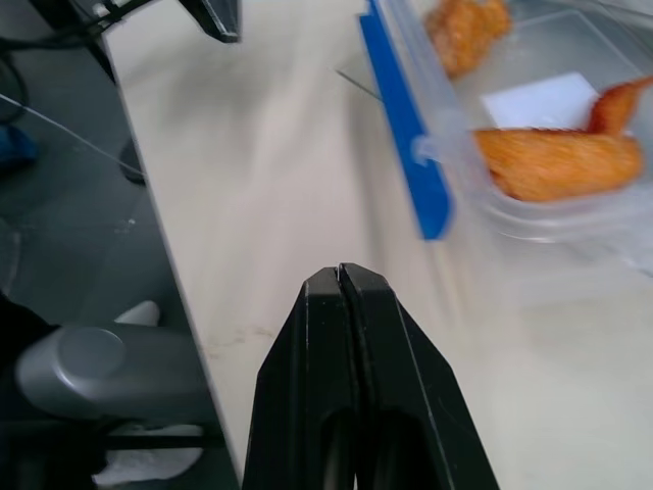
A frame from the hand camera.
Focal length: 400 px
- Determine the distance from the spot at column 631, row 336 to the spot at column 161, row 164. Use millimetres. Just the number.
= 292
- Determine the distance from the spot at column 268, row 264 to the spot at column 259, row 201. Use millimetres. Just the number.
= 48
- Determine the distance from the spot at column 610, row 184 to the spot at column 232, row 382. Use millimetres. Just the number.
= 189
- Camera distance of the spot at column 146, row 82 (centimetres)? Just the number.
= 36.7
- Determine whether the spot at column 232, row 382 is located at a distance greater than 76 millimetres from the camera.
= Yes.
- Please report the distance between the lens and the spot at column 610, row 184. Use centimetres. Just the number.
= 16.8
